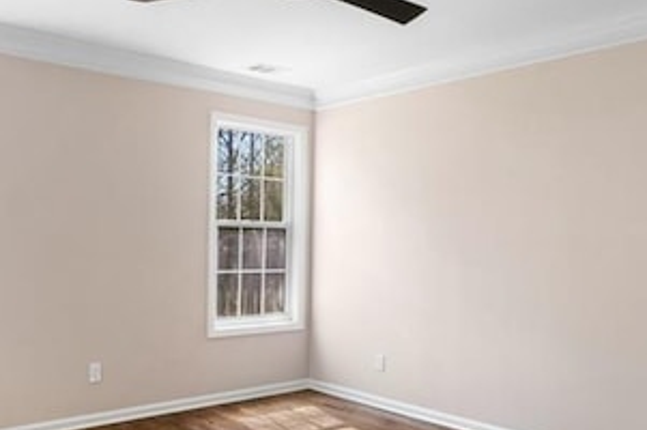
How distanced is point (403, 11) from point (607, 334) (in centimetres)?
226

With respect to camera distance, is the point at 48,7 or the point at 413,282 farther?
the point at 413,282

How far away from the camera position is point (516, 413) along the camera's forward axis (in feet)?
14.3

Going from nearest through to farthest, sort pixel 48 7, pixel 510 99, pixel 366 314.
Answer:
pixel 48 7
pixel 510 99
pixel 366 314

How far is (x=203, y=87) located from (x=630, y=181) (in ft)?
9.84

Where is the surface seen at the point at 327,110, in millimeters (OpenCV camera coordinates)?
(26, -871, 5772)

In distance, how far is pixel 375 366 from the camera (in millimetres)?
5250

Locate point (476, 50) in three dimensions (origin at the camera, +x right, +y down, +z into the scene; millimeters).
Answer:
(999, -1079, 4591)

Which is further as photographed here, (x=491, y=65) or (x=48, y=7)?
(x=491, y=65)

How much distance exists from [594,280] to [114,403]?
322 centimetres

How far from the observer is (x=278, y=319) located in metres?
5.72

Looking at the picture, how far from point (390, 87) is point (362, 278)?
58.9 inches

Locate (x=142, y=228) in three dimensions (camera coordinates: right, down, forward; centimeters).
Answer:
(-129, 10, 476)

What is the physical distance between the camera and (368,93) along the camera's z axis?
212 inches

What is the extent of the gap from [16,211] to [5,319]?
671 mm

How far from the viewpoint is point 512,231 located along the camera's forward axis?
4441 mm

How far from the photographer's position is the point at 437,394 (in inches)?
190

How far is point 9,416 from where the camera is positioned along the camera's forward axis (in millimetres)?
4108

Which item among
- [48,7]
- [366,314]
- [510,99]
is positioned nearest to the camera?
[48,7]

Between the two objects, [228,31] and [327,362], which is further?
[327,362]

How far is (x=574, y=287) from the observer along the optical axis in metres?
4.12

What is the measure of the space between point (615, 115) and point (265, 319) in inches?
121

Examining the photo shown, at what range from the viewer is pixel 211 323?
16.8 ft
